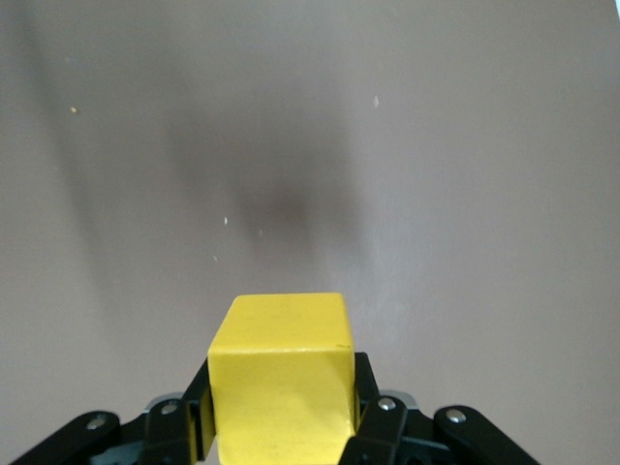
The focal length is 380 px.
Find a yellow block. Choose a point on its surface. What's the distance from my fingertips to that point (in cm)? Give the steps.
Where the fingertips would meet: at (287, 370), depth ≈ 16.4 cm
Yellow block: at (281, 351), depth ≈ 13.2 cm
Forward = object depth - fingertip depth = 13.2 - 16.4 = -3.2 cm
Right of the fingertips ≈ 0.0 cm
Down from the fingertips ≈ -1.9 cm
Total distance = sqrt(forward^2 + right^2 + down^2) = sqrt((-3.2)^2 + 0.0^2 + (-1.9)^2) = 3.7 cm
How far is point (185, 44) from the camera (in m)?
0.326
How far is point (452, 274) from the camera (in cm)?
33.7
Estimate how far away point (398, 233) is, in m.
0.336
